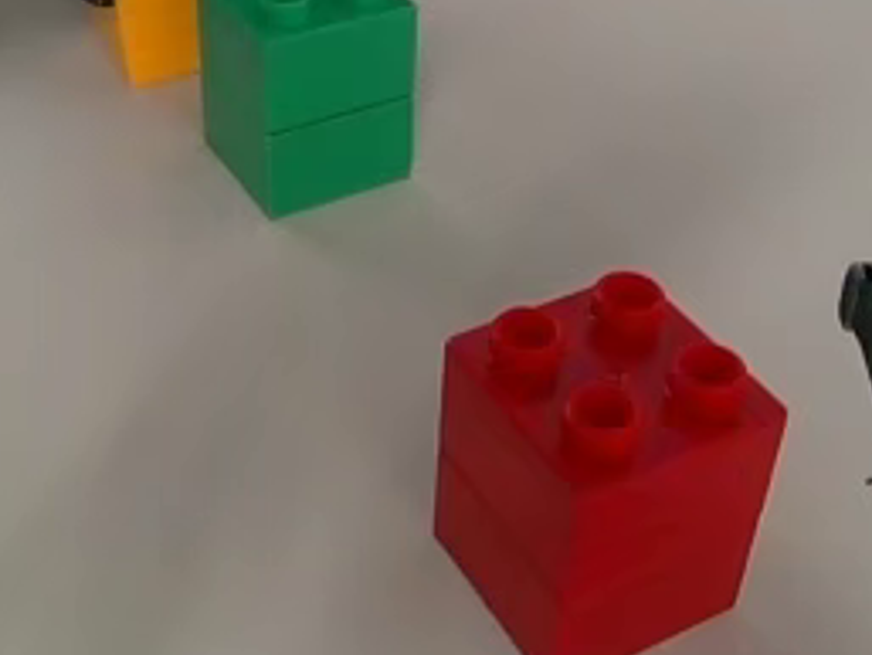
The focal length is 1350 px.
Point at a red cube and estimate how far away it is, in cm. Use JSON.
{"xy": [605, 466], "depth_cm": 16.7}
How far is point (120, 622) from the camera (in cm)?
19.4
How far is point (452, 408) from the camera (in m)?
0.190
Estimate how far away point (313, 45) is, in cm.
25.3
